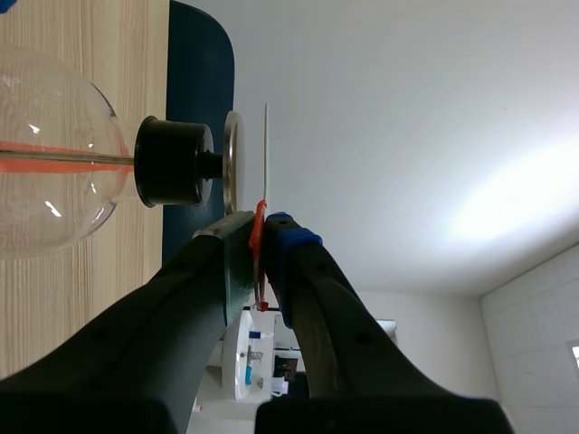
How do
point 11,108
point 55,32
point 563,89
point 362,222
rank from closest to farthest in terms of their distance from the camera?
point 11,108 < point 55,32 < point 563,89 < point 362,222

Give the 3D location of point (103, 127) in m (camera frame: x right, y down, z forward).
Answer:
(-0.077, -0.035, 0.141)

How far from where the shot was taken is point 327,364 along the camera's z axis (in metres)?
0.069

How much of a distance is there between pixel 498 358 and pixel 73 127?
2708 millimetres

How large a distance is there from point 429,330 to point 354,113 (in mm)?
1835

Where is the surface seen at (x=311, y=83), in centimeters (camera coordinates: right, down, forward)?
(5.0, -39.0, 104.9)

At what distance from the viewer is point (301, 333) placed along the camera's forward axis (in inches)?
3.65

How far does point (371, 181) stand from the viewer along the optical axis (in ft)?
4.699

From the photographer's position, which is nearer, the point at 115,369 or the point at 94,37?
the point at 115,369

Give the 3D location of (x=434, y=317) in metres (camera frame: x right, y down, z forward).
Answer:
(0.967, 0.714, 2.433)

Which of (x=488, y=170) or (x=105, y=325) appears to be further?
(x=488, y=170)

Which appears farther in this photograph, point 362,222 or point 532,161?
point 362,222

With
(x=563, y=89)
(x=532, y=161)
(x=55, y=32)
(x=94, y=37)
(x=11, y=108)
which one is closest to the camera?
(x=11, y=108)

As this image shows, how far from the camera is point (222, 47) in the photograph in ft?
1.926

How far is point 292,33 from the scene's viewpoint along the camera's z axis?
91.8cm

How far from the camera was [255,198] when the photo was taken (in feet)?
5.207

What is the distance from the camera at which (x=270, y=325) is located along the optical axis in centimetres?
248.0

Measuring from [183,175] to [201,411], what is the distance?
234.4 cm

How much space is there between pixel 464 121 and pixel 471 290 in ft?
5.266

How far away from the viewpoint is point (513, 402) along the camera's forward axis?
2097 millimetres

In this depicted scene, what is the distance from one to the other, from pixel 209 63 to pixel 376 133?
0.760m

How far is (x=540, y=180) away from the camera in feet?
4.434

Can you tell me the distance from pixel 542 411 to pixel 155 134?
2488mm
